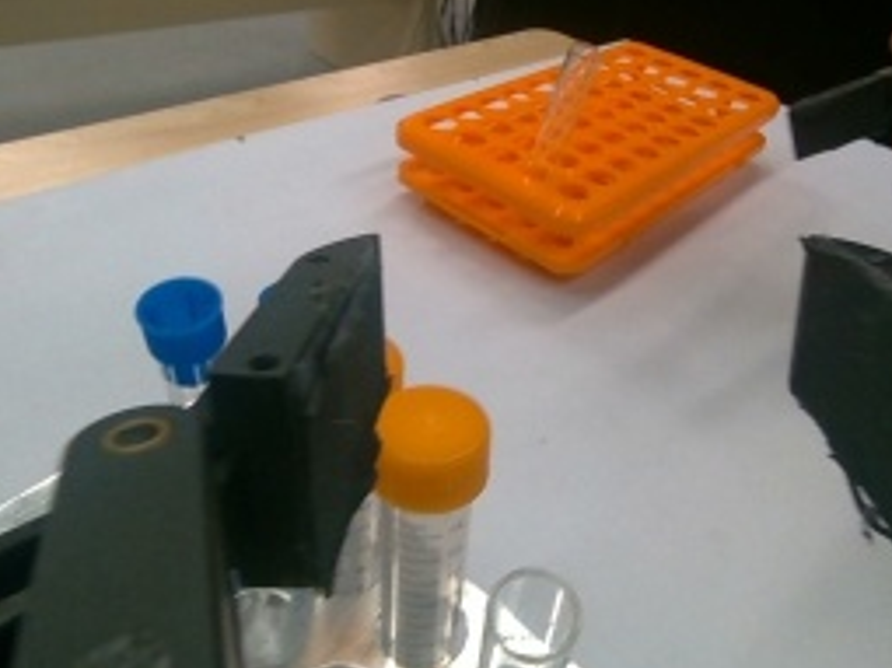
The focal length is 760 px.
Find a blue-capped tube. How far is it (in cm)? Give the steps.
Pixel: (180, 330)
Endpoints: (148, 352), (226, 323)
Size in the image = √((226 - 148)² + (352 - 323)²) = 83 px
Real size ≈ 1.6 cm
Depth = focal length × real size / size in the image = 760 × 1.6 / 83 = 14.7 cm
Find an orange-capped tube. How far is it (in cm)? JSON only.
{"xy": [432, 533], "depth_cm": 12.7}
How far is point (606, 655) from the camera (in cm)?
23.2
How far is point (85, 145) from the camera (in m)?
0.474
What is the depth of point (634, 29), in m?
1.448
